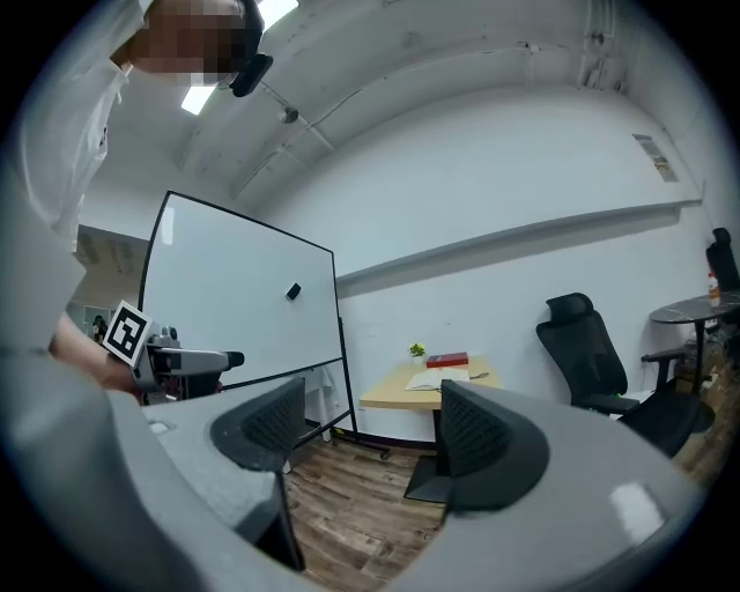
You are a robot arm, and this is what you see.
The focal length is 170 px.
[INFO] the wheeled stand @ [232, 301] depth value: 28.0 inches
[INFO] pixel [406, 343] distance to camera: 48.7 inches
[INFO] farther item, pixel [389, 189] vs pixel [245, 426]: Pixel [389, 189]
[INFO] distance camera to pixel [519, 330]: 34.8 inches
[INFO] pixel [252, 265] distance from lens: 32.8 inches
